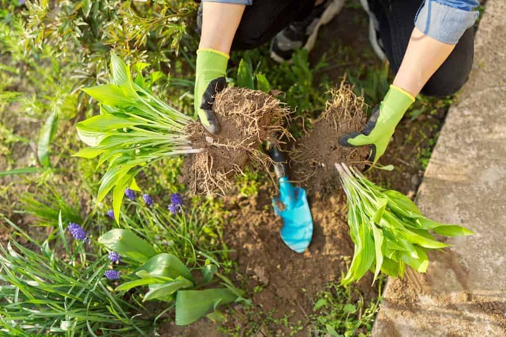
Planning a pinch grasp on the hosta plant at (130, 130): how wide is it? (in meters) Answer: 0.3
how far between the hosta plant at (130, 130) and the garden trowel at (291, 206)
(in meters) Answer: 0.4
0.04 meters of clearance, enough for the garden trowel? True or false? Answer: False
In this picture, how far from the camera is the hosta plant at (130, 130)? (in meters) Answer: 1.4
